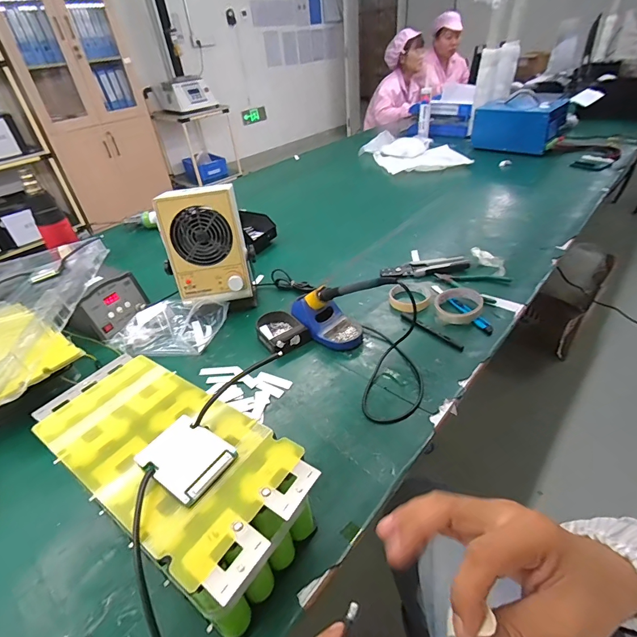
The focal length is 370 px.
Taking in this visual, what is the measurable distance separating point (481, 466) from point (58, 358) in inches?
62.18

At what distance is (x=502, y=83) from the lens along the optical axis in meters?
1.457

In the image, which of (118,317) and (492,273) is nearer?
(118,317)

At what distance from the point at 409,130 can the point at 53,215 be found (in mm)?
1487

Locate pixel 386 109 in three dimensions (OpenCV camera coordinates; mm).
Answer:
(374, -1159, 2054)

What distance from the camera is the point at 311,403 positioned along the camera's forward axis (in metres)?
0.573

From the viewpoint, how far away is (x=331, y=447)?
1.668 ft

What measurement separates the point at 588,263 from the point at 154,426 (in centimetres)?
155.4

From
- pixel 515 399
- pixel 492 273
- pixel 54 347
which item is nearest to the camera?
pixel 54 347

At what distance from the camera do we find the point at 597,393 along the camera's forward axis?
152.9 cm

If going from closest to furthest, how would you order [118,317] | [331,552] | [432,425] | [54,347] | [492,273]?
[331,552] < [432,425] < [54,347] < [118,317] < [492,273]

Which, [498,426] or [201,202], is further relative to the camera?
[498,426]

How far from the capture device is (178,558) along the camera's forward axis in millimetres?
283

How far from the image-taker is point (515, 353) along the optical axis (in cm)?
154.6

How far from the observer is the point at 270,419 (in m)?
0.557

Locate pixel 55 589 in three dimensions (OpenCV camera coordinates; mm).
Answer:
(-286, 295, 402)

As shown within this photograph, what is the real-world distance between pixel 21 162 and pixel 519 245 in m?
2.665

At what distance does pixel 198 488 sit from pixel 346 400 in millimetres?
291

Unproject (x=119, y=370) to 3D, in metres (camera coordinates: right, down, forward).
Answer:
(-0.252, 0.066, 0.469)

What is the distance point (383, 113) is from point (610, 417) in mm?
1798

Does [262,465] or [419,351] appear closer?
[262,465]

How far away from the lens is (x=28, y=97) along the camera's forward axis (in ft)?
6.999

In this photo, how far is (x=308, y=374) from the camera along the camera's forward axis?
621 mm
